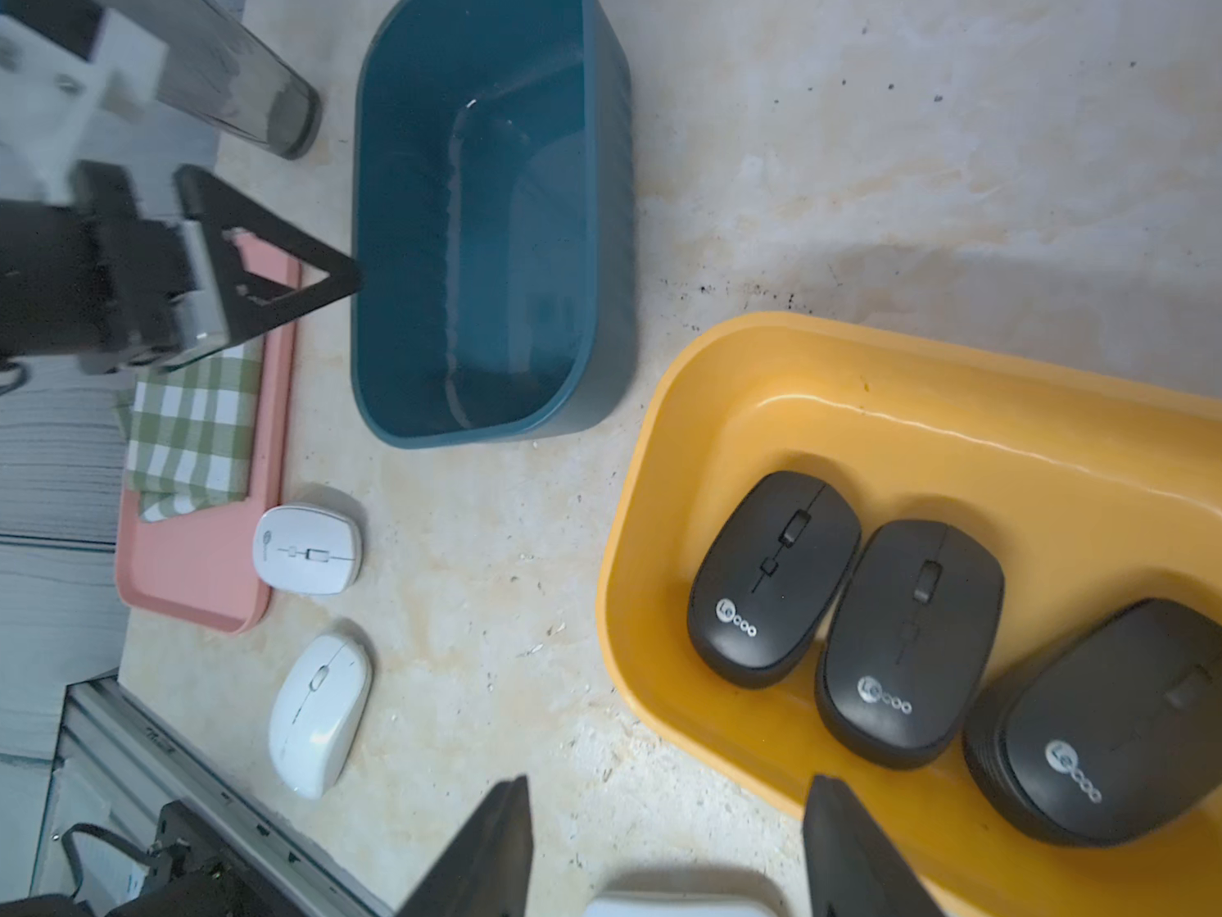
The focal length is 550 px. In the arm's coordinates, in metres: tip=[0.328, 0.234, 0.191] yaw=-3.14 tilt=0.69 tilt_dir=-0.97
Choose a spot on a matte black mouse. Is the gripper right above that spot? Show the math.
Matte black mouse: at (777, 558)
Where the gripper would land: (827, 632)
Error right in the image ≈ -0.020 m
Error up in the image ≈ 0.027 m
Image right, in the arm's axes = (cos(yaw), sin(yaw)) = (cos(-3.14), sin(-3.14)) = (-1.000, -0.002)
Image up, in the arm's axes = (-sin(yaw), cos(yaw)) = (0.002, -1.000)
Move = error right * image right + error up * image up = -0.020 * (-1.000, -0.002) + 0.027 * (0.002, -1.000) = (0.020, -0.027) m
New position = tip + move = (0.328, 0.234) + (0.020, -0.027) = (0.348, 0.207) m
Distance to move = sqrt(0.020^2 + (-0.027)^2) = 0.034 m
Lined up (within 0.02 m)? 0.034 >= 0.02, so no
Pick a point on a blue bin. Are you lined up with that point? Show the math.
Blue bin: at (494, 342)
Where the gripper would land: (827, 632)
Error right in the image ≈ -0.204 m
Error up in the image ≈ 0.144 m
Image right, in the arm's axes = (cos(yaw), sin(yaw)) = (cos(-3.14), sin(-3.14)) = (-1.000, -0.002)
Image up, in the arm's axes = (-sin(yaw), cos(yaw)) = (0.002, -1.000)
Move = error right * image right + error up * image up = -0.204 * (-1.000, -0.002) + 0.144 * (0.002, -1.000) = (0.204, -0.144) m
New position = tip + move = (0.328, 0.234) + (0.204, -0.144) = (0.532, 0.090) m
Distance to move = sqrt(0.204^2 + (-0.144)^2) = 0.250 m
Lined up (within 0.02 m)? 0.250 >= 0.02, so no
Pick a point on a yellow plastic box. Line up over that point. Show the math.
Yellow plastic box: at (1127, 490)
Where the gripper would land: (827, 632)
Error right in the image ≈ 0.109 m
Error up in the image ≈ 0.055 m
Image right, in the arm's axes = (cos(yaw), sin(yaw)) = (cos(-3.14), sin(-3.14)) = (-1.000, -0.002)
Image up, in the arm's axes = (-sin(yaw), cos(yaw)) = (0.002, -1.000)
Move = error right * image right + error up * image up = 0.109 * (-1.000, -0.002) + 0.055 * (0.002, -1.000) = (-0.109, -0.055) m
New position = tip + move = (0.328, 0.234) + (-0.109, -0.055) = (0.219, 0.179) m
Distance to move = sqrt((-0.109)^2 + (-0.055)^2) = 0.122 m
Lined up before the move (within 0.02 m)? 0.122 >= 0.02, so no
